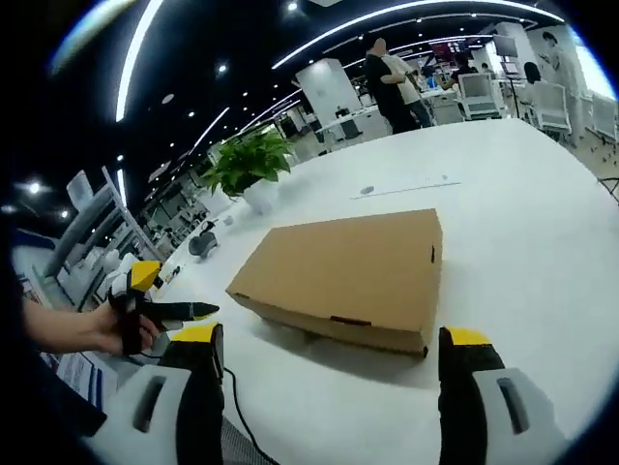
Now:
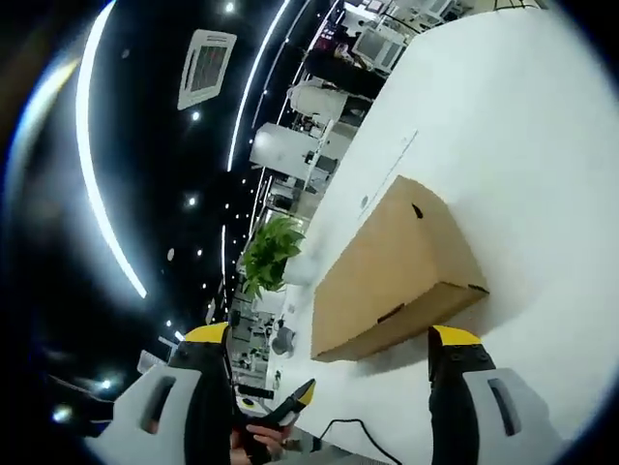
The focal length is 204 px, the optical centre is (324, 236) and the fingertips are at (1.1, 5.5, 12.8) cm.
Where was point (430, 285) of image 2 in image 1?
[409, 328]
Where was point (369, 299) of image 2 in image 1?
[329, 288]
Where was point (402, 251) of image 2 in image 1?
[398, 276]
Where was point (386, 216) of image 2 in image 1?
[398, 231]
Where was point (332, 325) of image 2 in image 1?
[271, 279]
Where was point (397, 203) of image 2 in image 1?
[418, 232]
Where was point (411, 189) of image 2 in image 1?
[436, 230]
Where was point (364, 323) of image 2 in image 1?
[311, 307]
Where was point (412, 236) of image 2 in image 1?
[416, 272]
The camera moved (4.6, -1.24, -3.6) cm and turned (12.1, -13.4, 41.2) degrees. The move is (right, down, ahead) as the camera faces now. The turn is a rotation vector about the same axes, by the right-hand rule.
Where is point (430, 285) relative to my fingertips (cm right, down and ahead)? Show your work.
Same point in image 1: (409, 328)
Lens distortion: large, but it has little effect on this depth
With the camera's turn undone = (409, 328) rotated by (-12.1, 13.4, -41.2) degrees = (553, 279)
Shift in x = 553 − 430 = 123 px
Pixels from centre = 553 − 324 = 229 px
Depth = (focal length × move right − pixels from centre × move ahead) ÷ shift = (204 × 4.6 − 229 × (-3.6)) ÷ 123 = (938.4 − (-824.4)) ÷ 123 = 1762.8 ÷ 123 = 14.3 cm
Right of the camera ≈ 8.3 cm
Down from the camera ≈ 3.8 cm
Offset = (right, down, depth) − fingertips = (8.3, 3.8, 14.3) − (1.1, 5.5, 12.8) = (7.2, -1.7, 1.5) cm
Between the fingers? no
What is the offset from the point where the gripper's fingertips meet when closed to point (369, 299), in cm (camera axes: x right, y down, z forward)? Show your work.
Same point in image 1: (329, 288)
Lens distortion: small
With the camera's turn undone = (329, 288) rotated by (-12.1, 13.4, -41.2) degrees = (430, 301)
Shift in x = 430 − 369 = 61 px
Pixels from centre = 430 − 324 = 106 px
Depth = (focal length × move right − pixels from centre × move ahead) ÷ shift = (204 × 4.6 − 106 × (-3.6)) ÷ 61 = (938.4 − (-381.6)) ÷ 61 = 1320 ÷ 61 = 21.6 cm
Right of the camera ≈ 5.0 cm
Down from the camera ≈ 7.0 cm
Offset = (right, down, depth) − fingertips = (5.0, 7.0, 21.6) − (1.1, 5.5, 12.8) = (3.9, 1.5, 8.8) cm
Between the fingers? no
